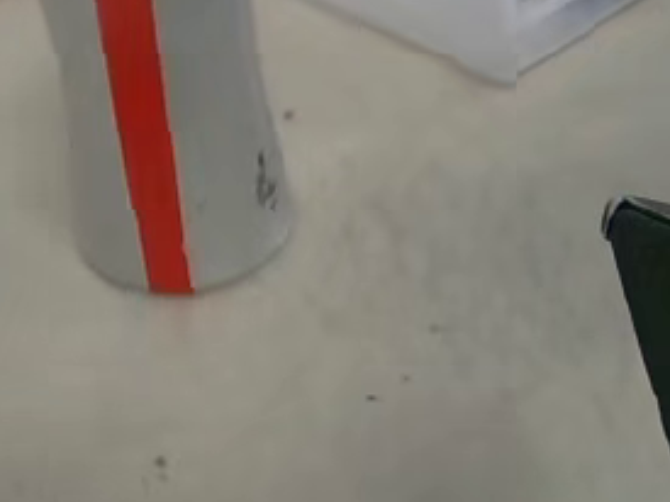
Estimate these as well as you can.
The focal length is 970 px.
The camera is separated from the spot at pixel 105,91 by 17.8 cm.
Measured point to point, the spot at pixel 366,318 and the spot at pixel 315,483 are 4.4 cm apart.
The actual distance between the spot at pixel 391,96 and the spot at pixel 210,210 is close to 8.9 cm.
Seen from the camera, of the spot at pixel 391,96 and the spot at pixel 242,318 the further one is the spot at pixel 391,96.
